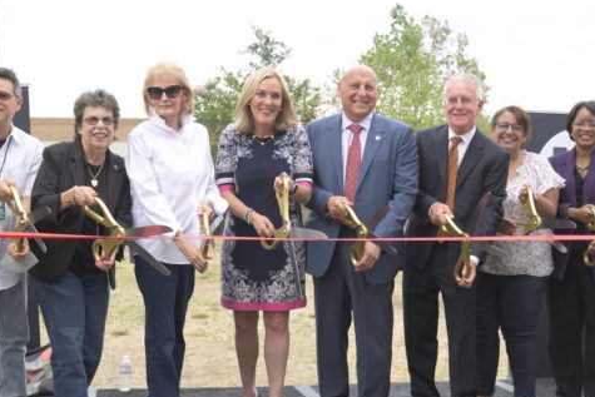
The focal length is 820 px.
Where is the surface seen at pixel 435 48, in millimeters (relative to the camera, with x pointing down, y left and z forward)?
(-5249, -4837, 29000)

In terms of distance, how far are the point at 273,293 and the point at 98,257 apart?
0.87 metres

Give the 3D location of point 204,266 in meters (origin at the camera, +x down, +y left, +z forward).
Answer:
(0.32, 0.43, 3.88)

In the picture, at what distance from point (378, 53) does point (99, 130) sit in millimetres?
16341

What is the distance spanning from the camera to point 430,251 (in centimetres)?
433

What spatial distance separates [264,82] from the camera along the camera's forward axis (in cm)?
404

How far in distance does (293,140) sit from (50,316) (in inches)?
56.5

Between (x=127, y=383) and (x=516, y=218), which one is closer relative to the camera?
(x=516, y=218)

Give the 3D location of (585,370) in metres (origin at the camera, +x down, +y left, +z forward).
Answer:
(1.00, -1.68, 4.74)

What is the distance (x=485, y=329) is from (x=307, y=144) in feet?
5.18

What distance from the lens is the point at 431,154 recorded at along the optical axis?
4346mm

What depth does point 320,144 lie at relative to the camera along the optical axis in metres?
4.27

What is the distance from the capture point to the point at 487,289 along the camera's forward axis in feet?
15.3

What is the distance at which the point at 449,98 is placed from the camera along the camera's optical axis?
14.1ft

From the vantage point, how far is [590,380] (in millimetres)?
4659

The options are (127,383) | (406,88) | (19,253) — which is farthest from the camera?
(406,88)

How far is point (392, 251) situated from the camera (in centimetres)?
408

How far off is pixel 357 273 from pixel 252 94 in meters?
1.03

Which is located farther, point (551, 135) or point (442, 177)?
point (551, 135)

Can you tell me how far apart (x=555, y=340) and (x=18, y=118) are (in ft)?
12.5

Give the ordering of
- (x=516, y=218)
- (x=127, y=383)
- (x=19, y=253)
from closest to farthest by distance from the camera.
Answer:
(x=19, y=253) < (x=516, y=218) < (x=127, y=383)

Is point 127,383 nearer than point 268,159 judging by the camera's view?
No

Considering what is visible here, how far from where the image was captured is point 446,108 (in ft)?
13.9
